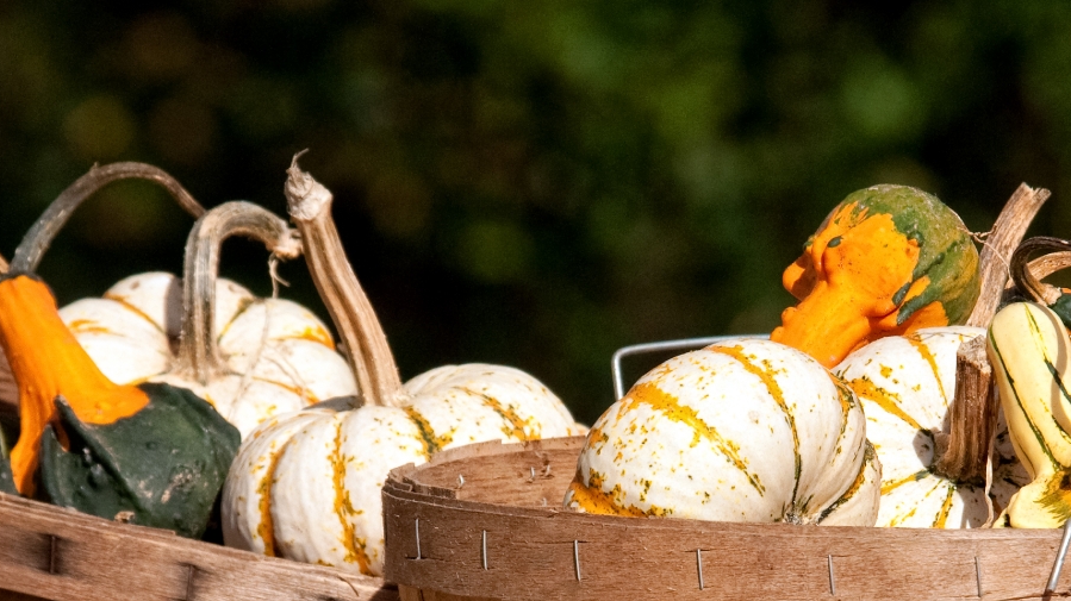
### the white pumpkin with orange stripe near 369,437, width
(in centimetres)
15.3 cm

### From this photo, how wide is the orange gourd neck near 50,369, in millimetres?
34 mm

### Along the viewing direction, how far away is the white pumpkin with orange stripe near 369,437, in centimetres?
85.3 cm

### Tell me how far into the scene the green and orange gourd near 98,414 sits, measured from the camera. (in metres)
0.883 m

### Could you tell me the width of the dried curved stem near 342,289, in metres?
0.018 m

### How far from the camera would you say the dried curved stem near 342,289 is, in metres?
0.892 m

